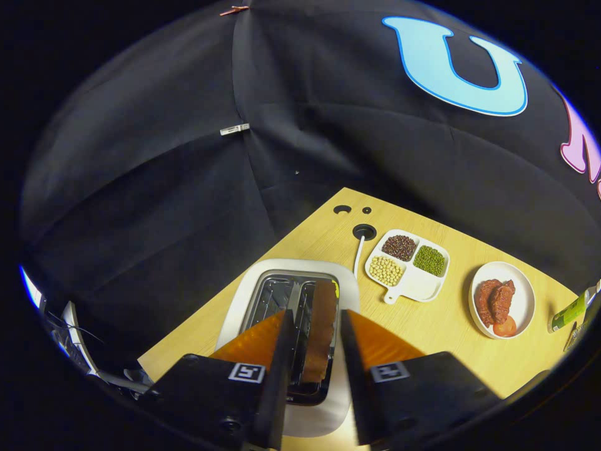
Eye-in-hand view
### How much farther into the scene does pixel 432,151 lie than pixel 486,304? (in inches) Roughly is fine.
6in

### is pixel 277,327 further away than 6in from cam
no

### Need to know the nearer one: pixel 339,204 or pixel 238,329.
pixel 238,329

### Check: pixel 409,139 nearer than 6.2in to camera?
no

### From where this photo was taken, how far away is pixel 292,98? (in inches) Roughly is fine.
20in

